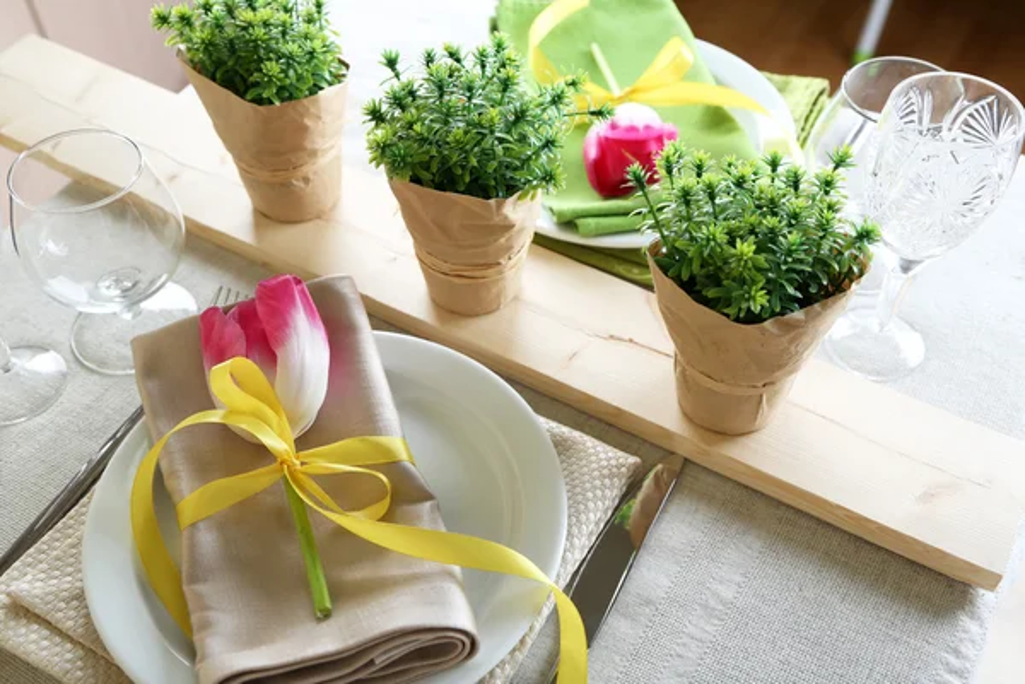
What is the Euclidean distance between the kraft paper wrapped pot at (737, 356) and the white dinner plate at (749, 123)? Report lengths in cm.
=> Approx. 26.9 centimetres
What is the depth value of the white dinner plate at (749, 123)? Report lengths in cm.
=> Approx. 97.0 centimetres
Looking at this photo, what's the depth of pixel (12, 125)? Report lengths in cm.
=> Approx. 100.5 centimetres
